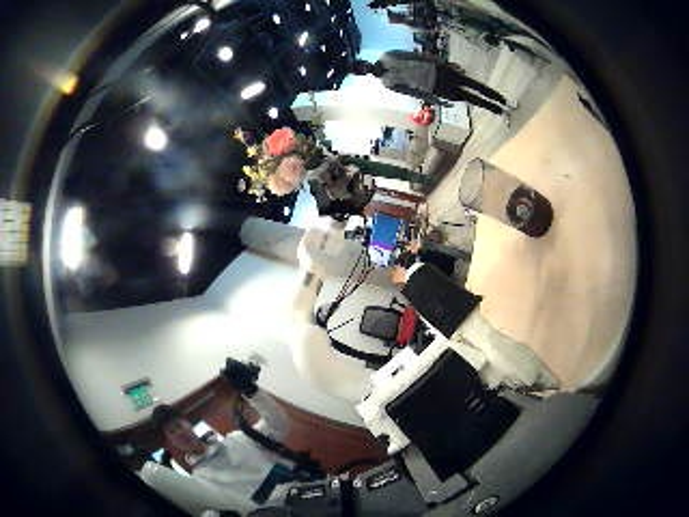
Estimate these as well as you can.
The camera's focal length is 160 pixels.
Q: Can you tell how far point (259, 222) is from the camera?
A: Roughly 2.786 metres
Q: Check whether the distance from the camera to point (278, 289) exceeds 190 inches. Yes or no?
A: No
